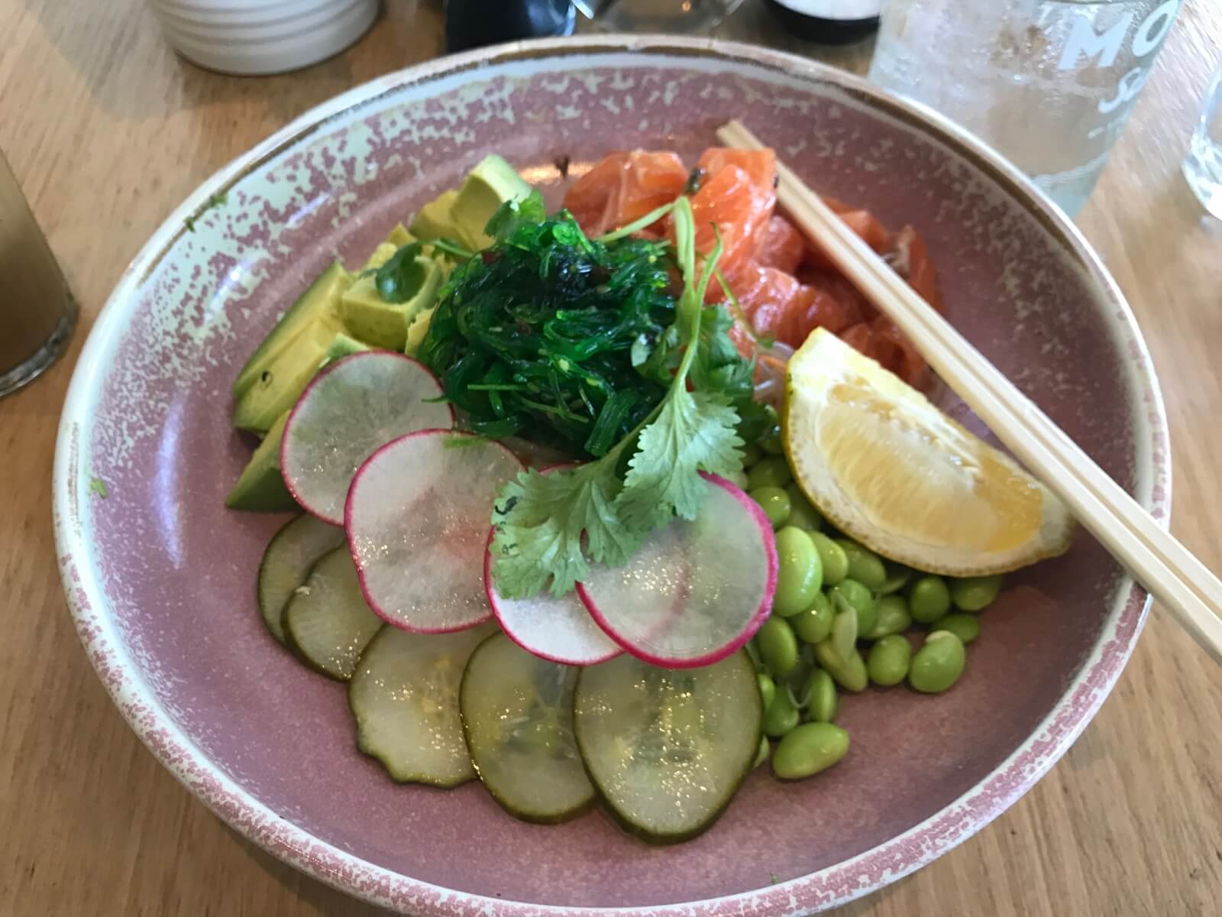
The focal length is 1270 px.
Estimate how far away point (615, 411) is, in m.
0.251
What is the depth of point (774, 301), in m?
0.287
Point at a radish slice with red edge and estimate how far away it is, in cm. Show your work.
Pixel: (547, 617)
Endpoints: (494, 529), (577, 663)
Span in the image = √((577 − 494)² + (663 − 529)²) = 158 px
Real span ≈ 2.9 cm
Distance = focal length × real span ÷ span in the image = 1270 × 2.9 ÷ 158 = 23.3 cm
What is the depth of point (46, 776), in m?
0.249
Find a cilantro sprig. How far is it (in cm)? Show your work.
Pixel: (638, 458)
Endpoints: (531, 594), (719, 238)
Span in the image = √((719 − 531)² + (594 − 238)²) = 403 px
Real span ≈ 7.5 cm
Distance = focal length × real span ÷ span in the image = 1270 × 7.5 ÷ 403 = 23.6 cm
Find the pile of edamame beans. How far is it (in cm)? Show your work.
Pixel: (843, 623)
Endpoints: (775, 435), (846, 753)
Span in the image = √((846 − 775)² + (753 − 435)²) = 326 px
Real span ≈ 6.3 cm
Distance = focal length × real span ÷ span in the image = 1270 × 6.3 ÷ 326 = 24.5 cm
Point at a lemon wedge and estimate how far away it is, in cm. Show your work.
Pixel: (908, 471)
Endpoints: (786, 385), (1040, 559)
Span in the image = √((1040 − 786)² + (559 − 385)²) = 308 px
Real span ≈ 6.2 cm
Distance = focal length × real span ÷ span in the image = 1270 × 6.2 ÷ 308 = 25.6 cm
